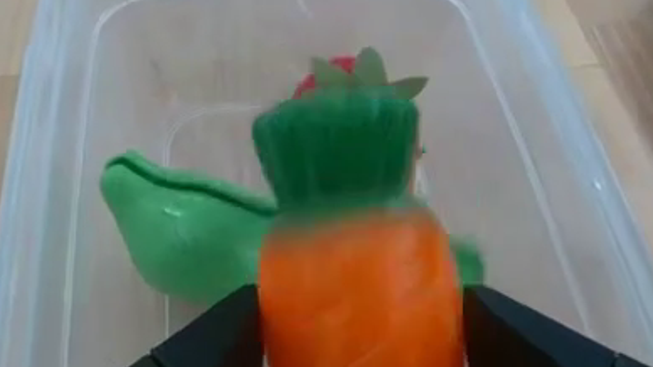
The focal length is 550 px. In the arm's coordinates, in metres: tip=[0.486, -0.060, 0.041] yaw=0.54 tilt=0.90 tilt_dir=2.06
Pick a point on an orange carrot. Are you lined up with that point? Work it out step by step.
Orange carrot: pixel (362, 340)
Where the gripper would land, going straight down: (369, 314)
Error right in the picture ~ -0.004 m
Error up in the picture ~ -0.011 m
Picture right, in the arm's axes = (cos(yaw), sin(yaw)) = (cos(0.54), sin(0.54)) = (0.858, 0.514)
Picture up, in the arm's axes = (-sin(yaw), cos(yaw)) = (-0.514, 0.858)
Move = error right * picture right + error up * picture up = -0.004 * (0.858, 0.514) + (-0.011) * (-0.514, 0.858) = (0.002, -0.011) m
New position = tip + move = (0.486, -0.060) + (0.002, -0.011) = (0.488, -0.071) m
Length of the move = sqrt(0.002**2 + (-0.011)**2) = 0.011 m
Lined up (within 0.02 m)? 0.011 < 0.02, so yes
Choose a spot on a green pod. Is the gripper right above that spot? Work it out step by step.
Green pod: pixel (172, 223)
Where the gripper would land, going straight down: (369, 314)
Error right in the picture ~ -0.044 m
Error up in the picture ~ 0.023 m
Picture right, in the arm's axes = (cos(yaw), sin(yaw)) = (cos(0.54), sin(0.54)) = (0.858, 0.514)
Picture up, in the arm's axes = (-sin(yaw), cos(yaw)) = (-0.514, 0.858)
Move = error right * picture right + error up * picture up = -0.044 * (0.858, 0.514) + 0.023 * (-0.514, 0.858) = (-0.050, -0.003) m
New position = tip + move = (0.486, -0.060) + (-0.050, -0.003) = (0.436, -0.063) m
Length of the move = sqrt((-0.050)**2 + (-0.003)**2) = 0.050 m
Lined up (within 0.02 m)? 0.050 >= 0.02, so no
